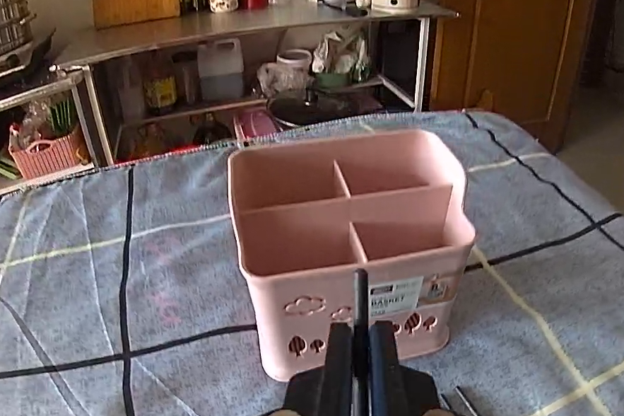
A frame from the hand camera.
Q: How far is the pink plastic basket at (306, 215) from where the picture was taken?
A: 274 millimeters
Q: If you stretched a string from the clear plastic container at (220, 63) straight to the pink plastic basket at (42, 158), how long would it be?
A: 675 millimeters
